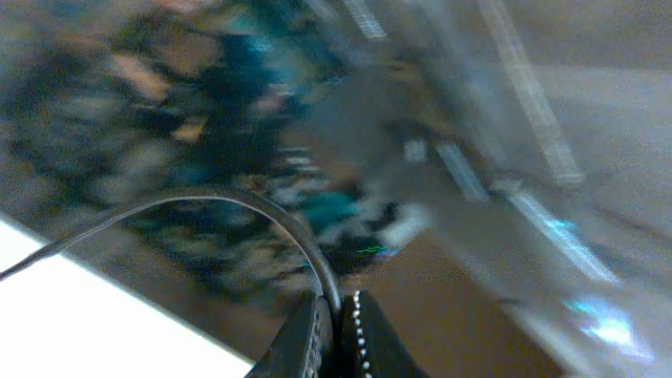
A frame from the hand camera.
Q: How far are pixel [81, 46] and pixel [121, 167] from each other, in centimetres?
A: 75.2 cm
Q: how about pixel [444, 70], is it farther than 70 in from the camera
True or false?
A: true
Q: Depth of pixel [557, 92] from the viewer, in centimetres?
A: 202.9 cm
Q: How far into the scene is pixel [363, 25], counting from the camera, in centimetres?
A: 303.7 cm
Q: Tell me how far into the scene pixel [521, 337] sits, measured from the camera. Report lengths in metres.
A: 0.906 m
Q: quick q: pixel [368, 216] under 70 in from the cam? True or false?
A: false
